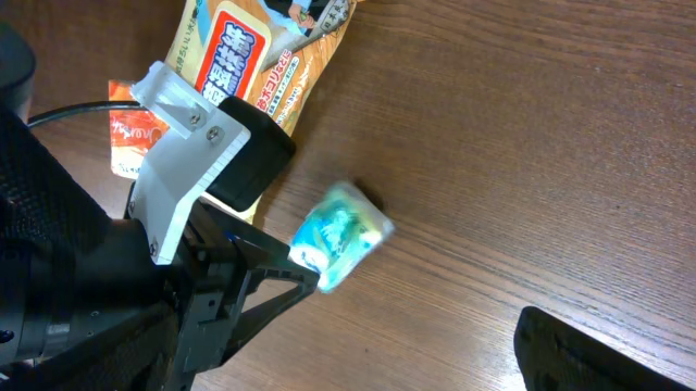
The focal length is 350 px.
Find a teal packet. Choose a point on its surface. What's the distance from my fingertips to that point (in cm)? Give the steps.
Where the fingertips would meet: pixel (344, 324), depth: about 9.5 cm
Teal packet: pixel (346, 227), depth: about 25.4 cm
Ahead = object depth - fingertip depth = 25.4 - 9.5 = 15.9 cm
Right of the fingertips: about 0.1 cm
Down from the fingertips: about -1.1 cm
Total distance = sqrt(ahead^2 + right^2 + down^2) = sqrt(15.9^2 + 0.1^2 + (-1.1)^2) = 15.9 cm
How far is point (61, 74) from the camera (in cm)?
34.7
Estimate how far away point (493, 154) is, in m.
0.245
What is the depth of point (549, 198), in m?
0.239
